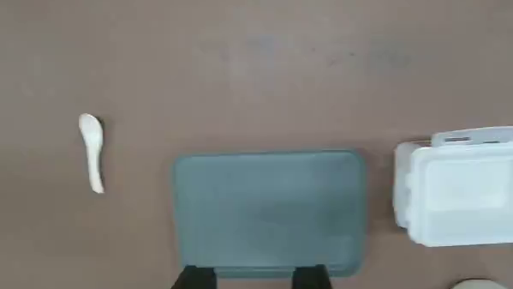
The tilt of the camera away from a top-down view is 10°.
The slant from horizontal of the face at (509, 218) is 87°.
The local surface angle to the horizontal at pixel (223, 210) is 0°.
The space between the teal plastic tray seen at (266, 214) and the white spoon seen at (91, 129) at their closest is 134 mm.
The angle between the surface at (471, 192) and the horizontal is 0°.
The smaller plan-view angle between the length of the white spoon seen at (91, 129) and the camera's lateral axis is 89°.
